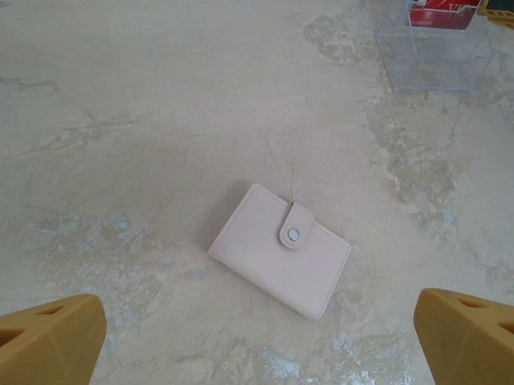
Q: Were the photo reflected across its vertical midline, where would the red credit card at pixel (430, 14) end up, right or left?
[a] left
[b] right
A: [a]
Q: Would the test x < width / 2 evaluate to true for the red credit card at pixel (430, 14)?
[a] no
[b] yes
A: [a]
